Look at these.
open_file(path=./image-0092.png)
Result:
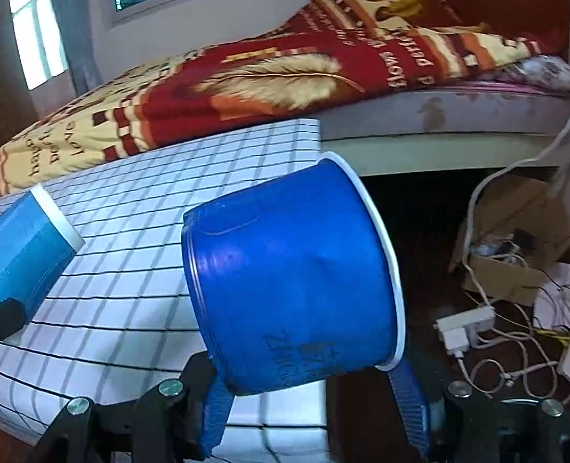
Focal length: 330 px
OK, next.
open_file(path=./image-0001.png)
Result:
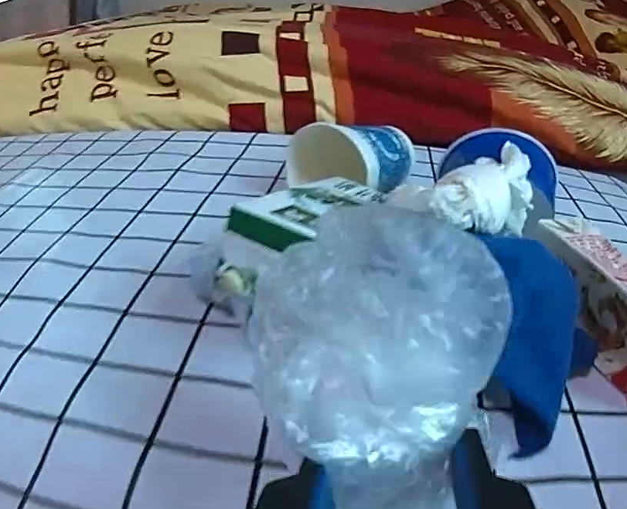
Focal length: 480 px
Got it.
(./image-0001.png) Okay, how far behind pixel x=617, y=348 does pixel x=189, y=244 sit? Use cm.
11.2 centimetres.
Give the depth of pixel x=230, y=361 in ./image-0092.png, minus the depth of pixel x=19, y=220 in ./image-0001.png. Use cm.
-25.0 centimetres.
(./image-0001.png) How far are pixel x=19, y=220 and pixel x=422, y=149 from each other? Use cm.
39.3 centimetres.
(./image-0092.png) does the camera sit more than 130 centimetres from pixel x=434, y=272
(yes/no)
No.
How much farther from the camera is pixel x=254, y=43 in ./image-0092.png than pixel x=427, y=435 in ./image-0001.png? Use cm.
89.1 centimetres.
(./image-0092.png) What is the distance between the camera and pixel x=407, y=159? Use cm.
69.3 centimetres.
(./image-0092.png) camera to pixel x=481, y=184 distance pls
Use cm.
54.6 centimetres.
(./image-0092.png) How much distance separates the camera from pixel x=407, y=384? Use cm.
8.1 centimetres.
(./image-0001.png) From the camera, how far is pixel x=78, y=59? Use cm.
53.3 centimetres.
